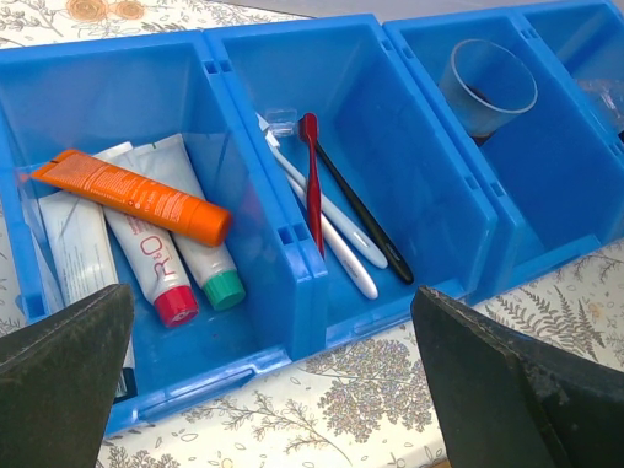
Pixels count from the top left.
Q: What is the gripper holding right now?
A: It doesn't appear to be holding anything, as its dark fingers are spread apart.
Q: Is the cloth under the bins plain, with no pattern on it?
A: No, it has a floral and leafy pattern.
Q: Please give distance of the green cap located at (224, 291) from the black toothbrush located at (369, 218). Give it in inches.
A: approximately 6.2 in
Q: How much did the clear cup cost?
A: Can't tell from the photo.
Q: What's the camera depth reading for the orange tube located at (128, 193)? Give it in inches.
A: approximately 13.2 in
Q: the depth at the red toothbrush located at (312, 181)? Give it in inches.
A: approximately 16.4 in
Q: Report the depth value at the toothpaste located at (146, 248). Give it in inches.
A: approximately 13.5 in
